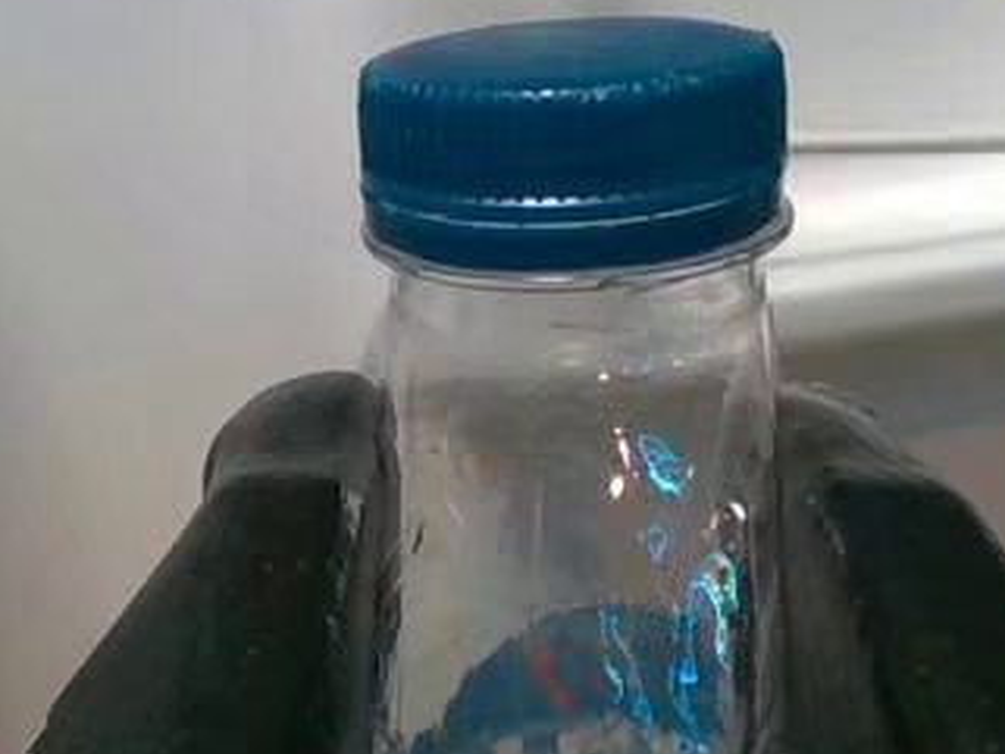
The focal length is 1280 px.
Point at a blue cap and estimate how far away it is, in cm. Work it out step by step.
Pixel: (571, 139)
Edges: (362, 157), (788, 136)
Size in pixels = √((788 − 362)² + (157 − 136)²) = 427 px
Actual size ≈ 2.7 cm
Distance from the camera = focal length × actual size ÷ size in pixels = 1280 × 2.7 ÷ 427 = 8.1 cm
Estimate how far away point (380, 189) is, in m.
0.082
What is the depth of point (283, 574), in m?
0.070
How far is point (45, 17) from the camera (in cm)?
17.0
